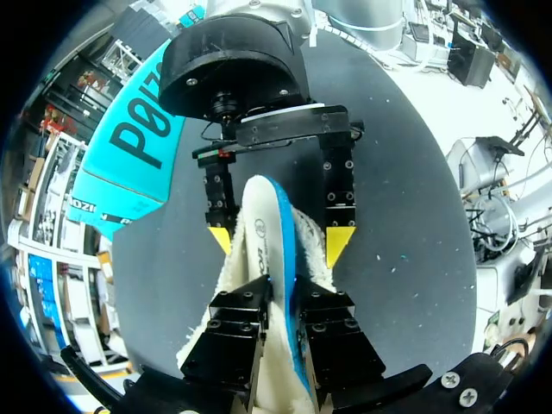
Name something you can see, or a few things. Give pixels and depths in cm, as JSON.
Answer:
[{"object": "insole", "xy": [264, 250], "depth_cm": 11.0}]

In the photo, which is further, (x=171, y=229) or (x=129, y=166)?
(x=171, y=229)

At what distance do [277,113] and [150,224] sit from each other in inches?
11.24

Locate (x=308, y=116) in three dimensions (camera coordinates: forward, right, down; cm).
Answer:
(9.7, 1.6, -5.7)

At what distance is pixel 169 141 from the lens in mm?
256

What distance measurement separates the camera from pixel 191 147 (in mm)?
260

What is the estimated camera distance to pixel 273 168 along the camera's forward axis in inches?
7.59

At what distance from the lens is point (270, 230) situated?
0.108m

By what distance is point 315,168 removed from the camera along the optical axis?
0.177 metres

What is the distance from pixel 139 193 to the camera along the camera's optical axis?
0.647 ft

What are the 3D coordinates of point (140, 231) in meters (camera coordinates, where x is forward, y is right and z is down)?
(0.269, -0.267, 0.038)

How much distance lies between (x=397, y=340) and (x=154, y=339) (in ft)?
1.180

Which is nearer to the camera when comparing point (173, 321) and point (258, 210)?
point (258, 210)

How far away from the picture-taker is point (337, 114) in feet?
0.305

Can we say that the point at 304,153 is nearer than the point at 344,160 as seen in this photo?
No

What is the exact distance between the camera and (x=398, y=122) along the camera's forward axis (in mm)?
156

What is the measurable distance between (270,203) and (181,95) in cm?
8.1

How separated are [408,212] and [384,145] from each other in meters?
0.073
